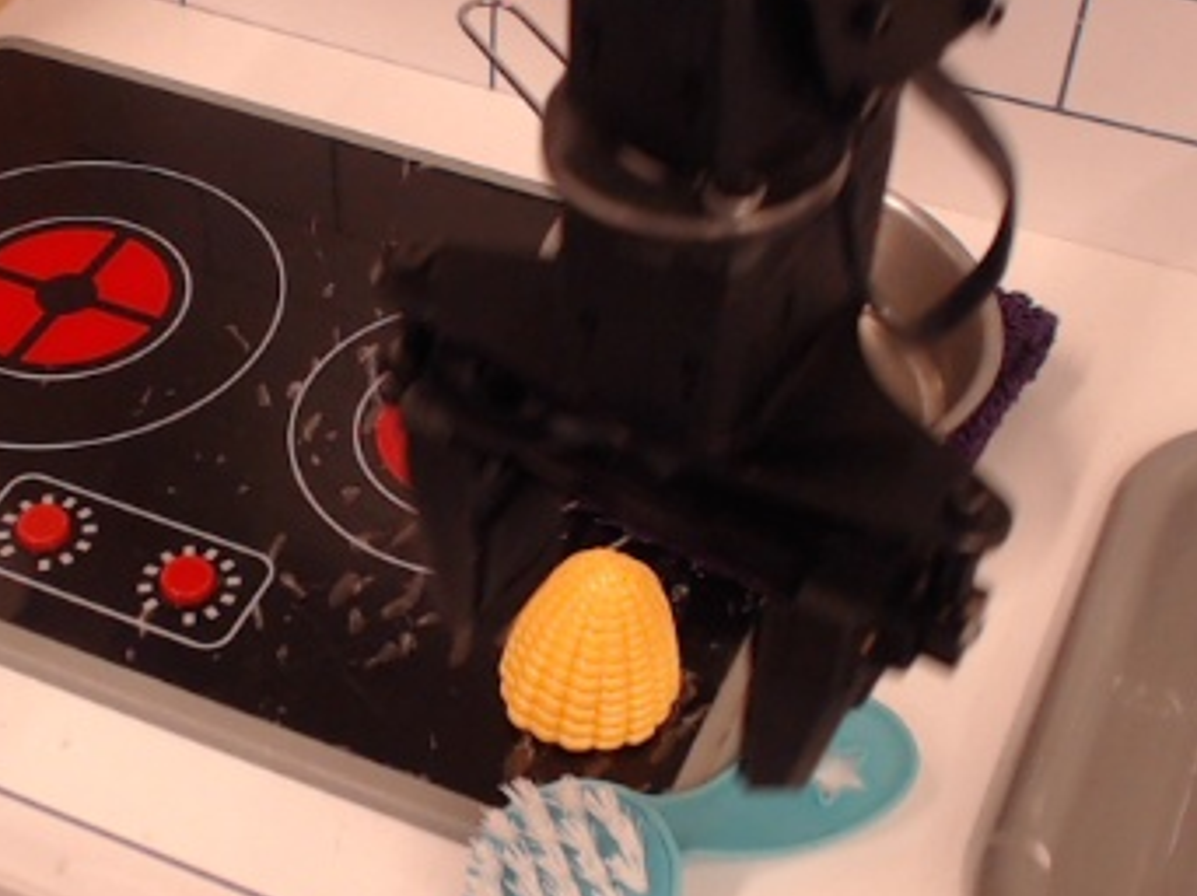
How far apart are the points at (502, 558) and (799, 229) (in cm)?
9.1
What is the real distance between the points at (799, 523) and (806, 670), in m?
0.022
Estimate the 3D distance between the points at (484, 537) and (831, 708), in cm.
6.3
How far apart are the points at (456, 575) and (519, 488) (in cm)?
1.8
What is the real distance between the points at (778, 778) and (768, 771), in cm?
0.2
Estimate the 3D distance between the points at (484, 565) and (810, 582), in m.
0.065
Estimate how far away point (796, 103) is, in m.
0.264
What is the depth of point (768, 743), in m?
0.327
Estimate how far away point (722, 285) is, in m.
0.276
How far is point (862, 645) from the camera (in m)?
0.303
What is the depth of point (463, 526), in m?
0.340
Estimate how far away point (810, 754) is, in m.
0.324
